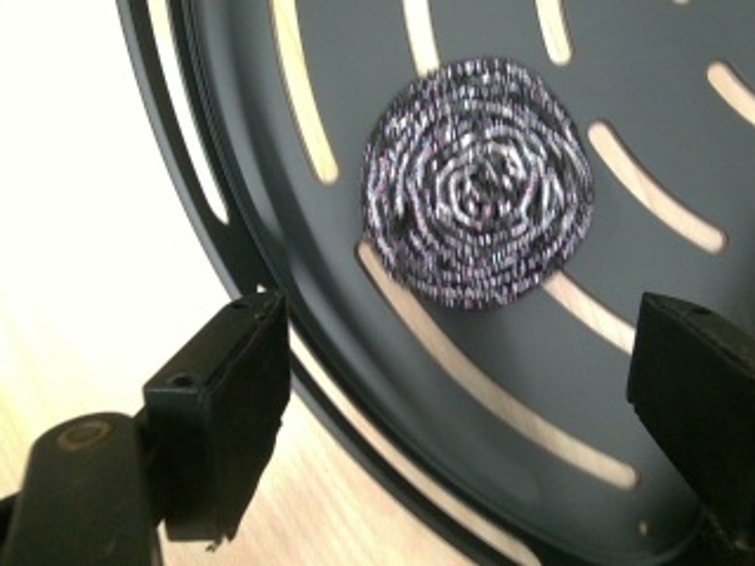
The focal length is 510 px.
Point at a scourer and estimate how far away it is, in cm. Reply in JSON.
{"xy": [477, 182], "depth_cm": 12.4}
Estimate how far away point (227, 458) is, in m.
0.071
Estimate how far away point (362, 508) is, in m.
0.171
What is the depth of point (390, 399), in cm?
16.7
